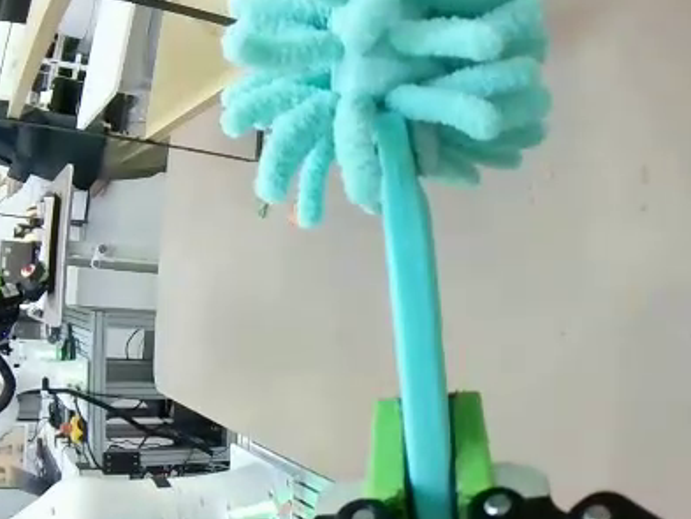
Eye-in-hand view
Give the 3D distance separating the point at column 113, row 87 and the point at column 350, row 396.
=> about 1.46 meters
Give the 3D distance separating the point at column 405, row 53 and the point at column 129, row 204.
=> about 4.06 meters
Give the 3D distance separating the point at column 136, row 296 and the point at column 196, row 393.
=> about 2.58 meters
I need to know if the point at column 115, row 421 is closer than 4.9 meters to the camera.
=> yes
What's the depth to the point at column 113, row 87?
=> about 1.75 meters
Which is closer to where the photo was taken from, the point at column 350, row 396 or the point at column 136, row 296?
=> the point at column 350, row 396
Out of the point at column 405, row 53 and the point at column 196, row 393, which one is the farther away?
=> the point at column 196, row 393
How far back from the lens is the point at column 129, row 204?
=> about 3.92 meters
